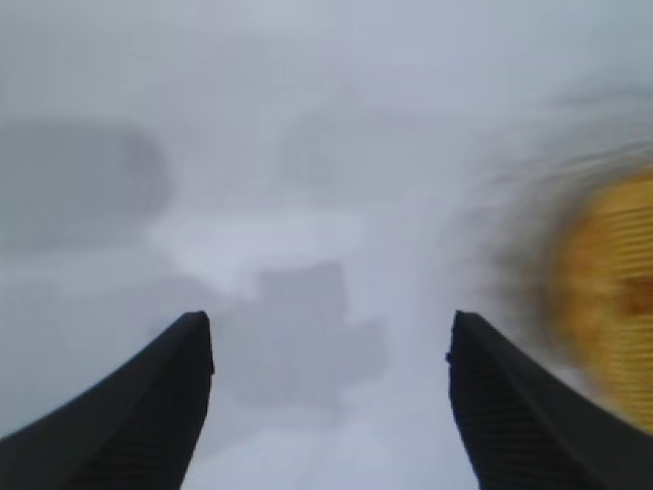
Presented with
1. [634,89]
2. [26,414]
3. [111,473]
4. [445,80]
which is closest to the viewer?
[111,473]

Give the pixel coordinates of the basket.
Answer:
(612, 307)

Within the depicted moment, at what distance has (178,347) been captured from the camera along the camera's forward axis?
0.100 meters

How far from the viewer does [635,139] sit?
23.2cm

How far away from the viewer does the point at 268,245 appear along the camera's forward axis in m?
0.185

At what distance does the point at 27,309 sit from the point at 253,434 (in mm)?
84

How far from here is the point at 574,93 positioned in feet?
0.736

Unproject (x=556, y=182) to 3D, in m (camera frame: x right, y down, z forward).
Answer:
(0.093, -0.020, 0.220)

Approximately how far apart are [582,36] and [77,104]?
20.0 centimetres

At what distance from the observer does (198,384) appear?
0.364 ft

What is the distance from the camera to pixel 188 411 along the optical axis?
105 mm

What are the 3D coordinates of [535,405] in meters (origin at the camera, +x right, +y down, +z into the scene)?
(0.031, 0.027, 0.083)

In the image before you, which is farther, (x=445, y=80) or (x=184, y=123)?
(x=445, y=80)

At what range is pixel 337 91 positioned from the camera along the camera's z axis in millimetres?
192

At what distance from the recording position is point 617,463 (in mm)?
66

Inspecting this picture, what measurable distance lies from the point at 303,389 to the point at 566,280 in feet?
0.380

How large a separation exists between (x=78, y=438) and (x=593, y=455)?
68 mm

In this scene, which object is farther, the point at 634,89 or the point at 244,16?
the point at 634,89
